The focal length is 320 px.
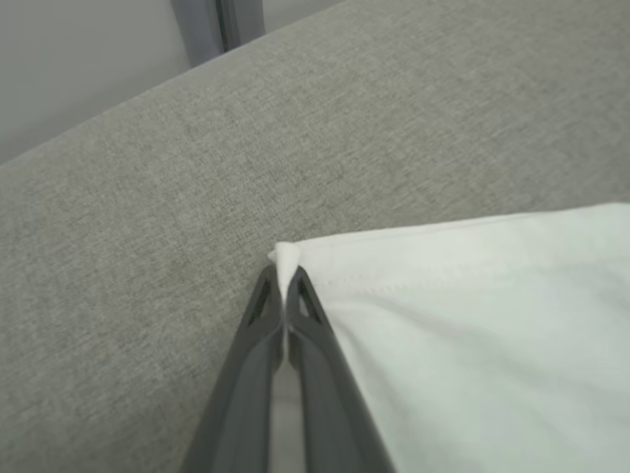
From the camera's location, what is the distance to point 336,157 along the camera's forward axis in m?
0.112

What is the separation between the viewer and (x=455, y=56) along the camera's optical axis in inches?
5.21

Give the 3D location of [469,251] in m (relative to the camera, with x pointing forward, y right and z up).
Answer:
(0.102, 0.048, -0.005)

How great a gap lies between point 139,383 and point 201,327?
0.073ft

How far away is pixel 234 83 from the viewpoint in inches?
4.91

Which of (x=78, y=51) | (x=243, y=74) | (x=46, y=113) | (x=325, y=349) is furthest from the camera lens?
(x=46, y=113)

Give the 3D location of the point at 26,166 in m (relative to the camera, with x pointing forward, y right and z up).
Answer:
(0.107, -0.104, 0.026)

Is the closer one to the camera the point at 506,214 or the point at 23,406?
the point at 23,406

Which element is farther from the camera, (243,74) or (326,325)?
(243,74)

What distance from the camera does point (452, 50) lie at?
0.438ft

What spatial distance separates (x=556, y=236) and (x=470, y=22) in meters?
0.098

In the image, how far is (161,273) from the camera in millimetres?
94

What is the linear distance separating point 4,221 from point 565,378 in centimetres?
17.9

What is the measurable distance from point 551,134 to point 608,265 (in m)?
0.050

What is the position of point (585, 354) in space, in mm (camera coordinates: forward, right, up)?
(91, 76, -33)

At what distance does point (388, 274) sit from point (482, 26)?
0.118 meters

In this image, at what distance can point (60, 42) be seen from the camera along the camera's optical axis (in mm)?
322

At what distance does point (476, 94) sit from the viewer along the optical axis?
0.125 m

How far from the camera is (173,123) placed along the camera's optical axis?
0.381ft

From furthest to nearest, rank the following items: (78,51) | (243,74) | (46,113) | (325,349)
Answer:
(46,113)
(78,51)
(243,74)
(325,349)

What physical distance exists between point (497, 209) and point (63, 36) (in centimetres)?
43.9

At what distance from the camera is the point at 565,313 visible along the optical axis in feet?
0.315
